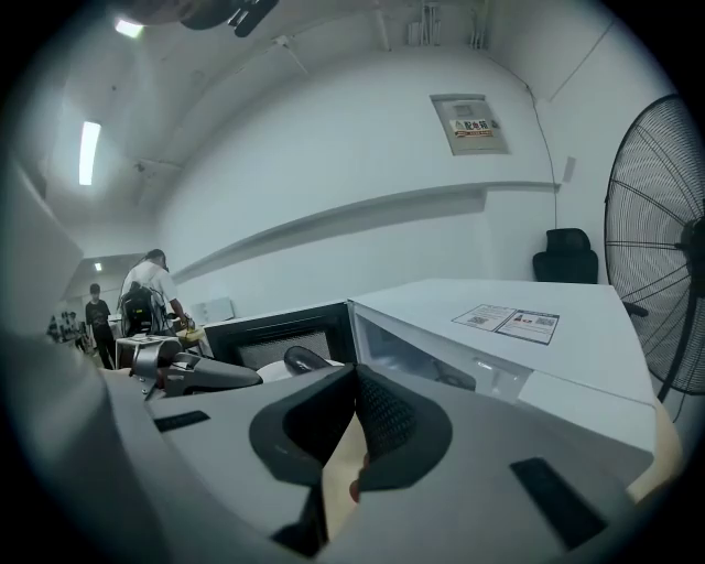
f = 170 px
> From where the camera stands, is the spot at pixel (491,285) or the spot at pixel (328,338) closer?
A. the spot at pixel (491,285)
B. the spot at pixel (328,338)
A
> Tell me which of the spot at pixel (437,223) and the spot at pixel (224,326) is more distant from the lens.
A. the spot at pixel (437,223)
B. the spot at pixel (224,326)
A
> Please tell me the depth of the spot at pixel (412,187) as seen from the camera.
A. 906 millimeters
B. 448 millimeters
C. 222 millimeters
A
> What's the range from the camera to the spot at pixel (262,213)?
A. 1975 millimeters
B. 1216 millimeters
B
> Does the spot at pixel (348,245) sit beyond the 500 millimeters mark from the camera?
A. No
B. Yes
B
> Please compute the straight-line distance between the spot at pixel (224,326) and the spot at pixel (328,338).
A. 246 millimeters
B. 120 millimeters
C. 172 millimeters
A
